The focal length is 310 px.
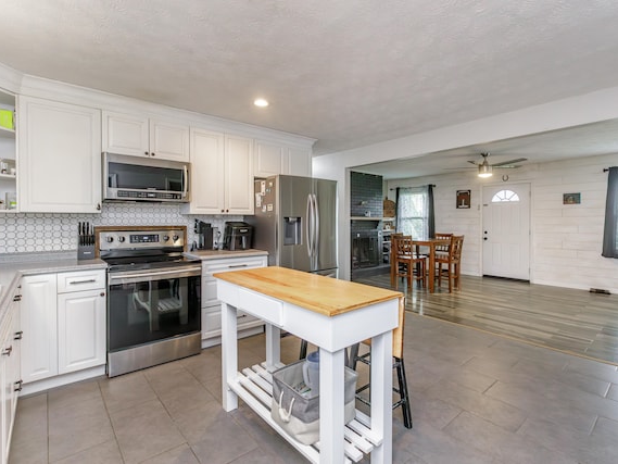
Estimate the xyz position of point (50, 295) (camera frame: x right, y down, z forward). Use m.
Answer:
(-1.93, 0.47, 2.39)

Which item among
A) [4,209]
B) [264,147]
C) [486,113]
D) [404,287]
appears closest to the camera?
[4,209]

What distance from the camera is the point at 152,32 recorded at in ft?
6.44

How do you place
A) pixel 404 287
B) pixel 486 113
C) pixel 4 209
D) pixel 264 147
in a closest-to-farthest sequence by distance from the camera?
1. pixel 4 209
2. pixel 486 113
3. pixel 264 147
4. pixel 404 287

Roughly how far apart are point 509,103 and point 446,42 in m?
1.51

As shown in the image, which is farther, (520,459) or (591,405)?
(591,405)

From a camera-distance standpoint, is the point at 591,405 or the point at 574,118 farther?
the point at 574,118

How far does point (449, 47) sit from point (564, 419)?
2.59 meters

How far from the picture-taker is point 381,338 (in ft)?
5.04

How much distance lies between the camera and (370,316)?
57.6 inches

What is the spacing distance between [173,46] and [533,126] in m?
3.41

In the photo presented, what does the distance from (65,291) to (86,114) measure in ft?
5.07

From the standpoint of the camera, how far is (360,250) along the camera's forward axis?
271 inches

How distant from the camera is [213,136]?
3.56m

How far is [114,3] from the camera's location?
1.71 metres

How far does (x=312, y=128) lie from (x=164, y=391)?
319 cm

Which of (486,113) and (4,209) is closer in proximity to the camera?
(4,209)

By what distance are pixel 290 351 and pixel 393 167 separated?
4.84 metres

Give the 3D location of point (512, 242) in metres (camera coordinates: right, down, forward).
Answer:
(4.33, 0.23, 6.46)

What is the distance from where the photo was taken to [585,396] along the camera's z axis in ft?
7.32

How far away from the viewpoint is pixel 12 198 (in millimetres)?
2681

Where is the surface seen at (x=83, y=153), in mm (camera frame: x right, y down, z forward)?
(-1986, -689, 2794)

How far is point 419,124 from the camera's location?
3744 millimetres
